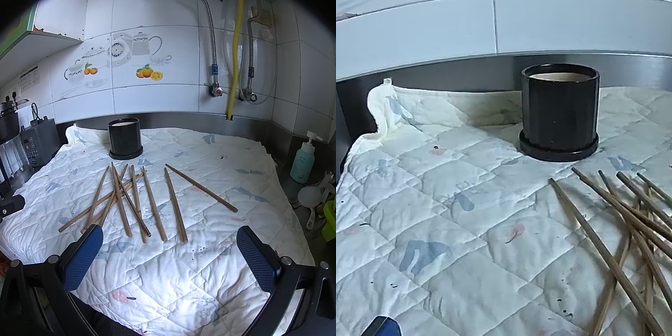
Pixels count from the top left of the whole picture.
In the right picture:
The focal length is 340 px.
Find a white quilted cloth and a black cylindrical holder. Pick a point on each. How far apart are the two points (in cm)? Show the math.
White quilted cloth: at (441, 265), depth ≈ 29.7 cm
Black cylindrical holder: at (559, 111), depth ≈ 41.1 cm
Difference in the image plane ≈ 21.1 cm
Depth difference = 41.1 − 29.7 = 11.4 cm
Total distance = √(difference in the image plane² + depth difference²) = √(21.1² + 11.4²) = 24.0 cm
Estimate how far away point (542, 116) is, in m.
0.422
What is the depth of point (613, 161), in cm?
44.5
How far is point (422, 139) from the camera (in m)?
0.508
